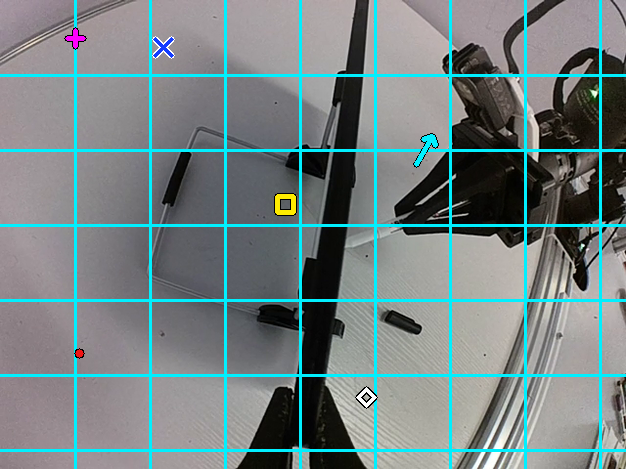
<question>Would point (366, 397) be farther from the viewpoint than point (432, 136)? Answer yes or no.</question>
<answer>No</answer>
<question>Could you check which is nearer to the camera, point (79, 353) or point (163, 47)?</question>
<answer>Point (79, 353) sits closer.</answer>
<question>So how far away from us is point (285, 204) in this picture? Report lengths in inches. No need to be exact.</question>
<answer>Around 13 inches.</answer>
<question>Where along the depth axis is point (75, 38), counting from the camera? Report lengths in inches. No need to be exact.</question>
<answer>Estimated at 12 inches.</answer>
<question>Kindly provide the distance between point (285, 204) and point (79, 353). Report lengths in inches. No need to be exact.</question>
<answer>I get 9 inches.</answer>
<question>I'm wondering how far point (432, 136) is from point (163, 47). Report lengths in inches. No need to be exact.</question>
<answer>It's about 15 inches.</answer>
